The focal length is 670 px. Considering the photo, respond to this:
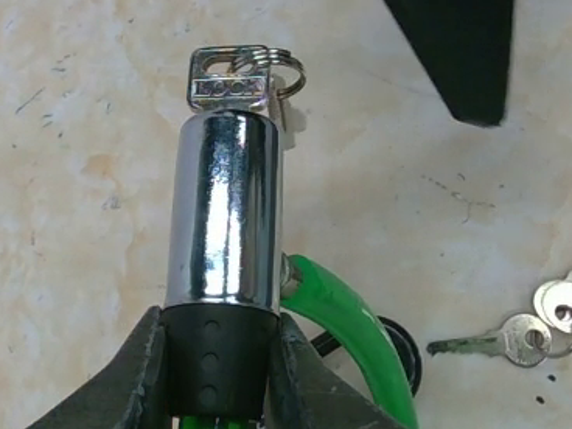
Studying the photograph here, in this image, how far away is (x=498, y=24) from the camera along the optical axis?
16.6 cm

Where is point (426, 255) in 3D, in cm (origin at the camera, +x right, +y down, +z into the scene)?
(5.6, 1.7, 27.6)

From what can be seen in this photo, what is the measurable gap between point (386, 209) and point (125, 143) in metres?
0.148

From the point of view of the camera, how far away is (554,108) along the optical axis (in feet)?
0.903

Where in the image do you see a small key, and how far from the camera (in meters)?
(237, 80), 0.138 meters

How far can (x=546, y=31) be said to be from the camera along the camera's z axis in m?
0.286

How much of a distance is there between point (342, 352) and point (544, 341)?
74 millimetres

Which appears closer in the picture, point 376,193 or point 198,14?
point 376,193

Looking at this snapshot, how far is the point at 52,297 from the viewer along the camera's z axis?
13.48 inches

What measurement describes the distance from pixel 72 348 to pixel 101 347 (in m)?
0.019

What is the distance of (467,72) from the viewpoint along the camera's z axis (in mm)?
165

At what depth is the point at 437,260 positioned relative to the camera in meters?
0.273

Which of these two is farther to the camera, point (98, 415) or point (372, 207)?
point (372, 207)

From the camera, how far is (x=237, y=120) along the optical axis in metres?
0.128

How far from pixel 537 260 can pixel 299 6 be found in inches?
6.59

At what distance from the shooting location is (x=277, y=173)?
133 millimetres

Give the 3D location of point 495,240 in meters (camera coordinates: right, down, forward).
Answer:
(0.080, 0.010, 0.268)

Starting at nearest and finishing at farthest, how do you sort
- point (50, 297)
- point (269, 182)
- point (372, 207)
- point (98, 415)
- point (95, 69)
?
point (98, 415) < point (269, 182) < point (372, 207) < point (50, 297) < point (95, 69)
